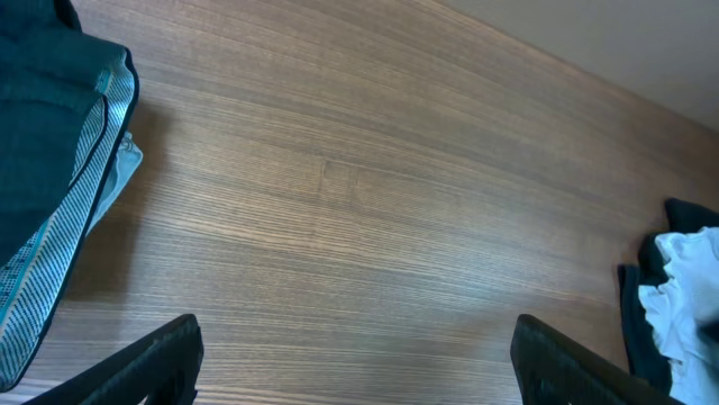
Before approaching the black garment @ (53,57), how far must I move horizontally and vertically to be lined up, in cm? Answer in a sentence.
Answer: Move 20.5 cm left and 5.3 cm up to align with the black garment @ (53,57).
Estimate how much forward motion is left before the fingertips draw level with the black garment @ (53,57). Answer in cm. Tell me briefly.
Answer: Something like 18.8 cm.
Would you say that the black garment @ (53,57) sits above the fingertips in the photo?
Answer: Yes.
